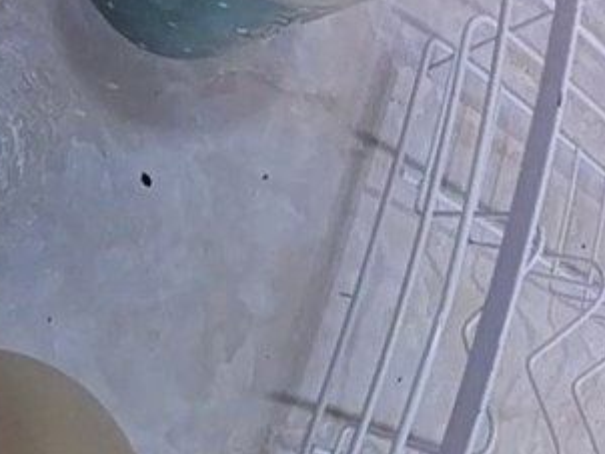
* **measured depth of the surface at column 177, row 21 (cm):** 20.9
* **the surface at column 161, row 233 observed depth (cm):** 24.9
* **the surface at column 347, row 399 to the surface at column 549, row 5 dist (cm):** 24.0
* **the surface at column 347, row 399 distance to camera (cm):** 28.8
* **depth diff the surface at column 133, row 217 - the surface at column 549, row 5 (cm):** -12.1
